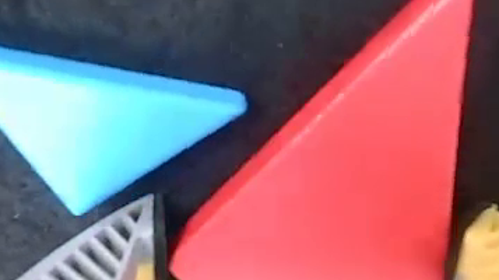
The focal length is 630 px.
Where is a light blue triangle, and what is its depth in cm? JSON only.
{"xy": [92, 121], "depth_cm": 9.7}
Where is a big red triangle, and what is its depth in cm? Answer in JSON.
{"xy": [348, 195], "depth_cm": 10.5}
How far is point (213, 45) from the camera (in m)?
0.099
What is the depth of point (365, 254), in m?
0.109
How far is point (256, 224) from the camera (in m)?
0.107
